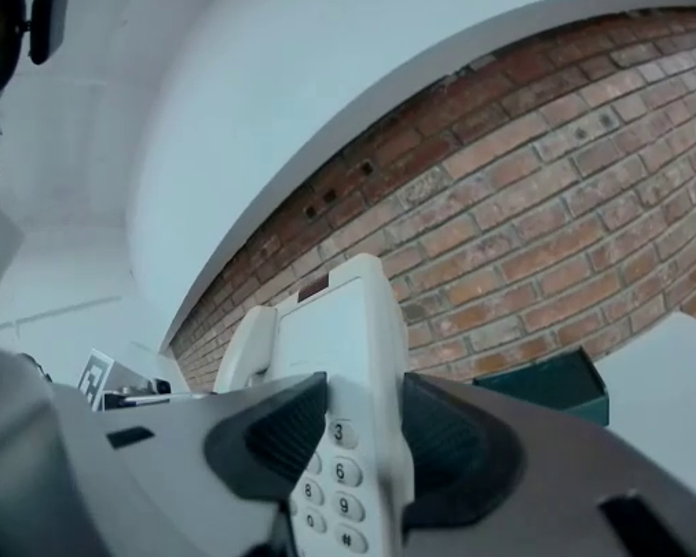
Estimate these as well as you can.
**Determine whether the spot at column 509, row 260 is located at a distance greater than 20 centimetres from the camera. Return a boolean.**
true

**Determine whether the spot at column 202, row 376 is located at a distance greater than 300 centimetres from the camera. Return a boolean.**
false

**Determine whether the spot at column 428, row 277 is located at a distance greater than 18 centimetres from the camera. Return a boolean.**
true

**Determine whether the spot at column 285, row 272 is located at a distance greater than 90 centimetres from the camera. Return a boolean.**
false

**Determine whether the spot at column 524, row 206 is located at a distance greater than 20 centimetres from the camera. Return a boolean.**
true

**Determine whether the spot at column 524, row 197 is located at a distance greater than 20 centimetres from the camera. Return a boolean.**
true

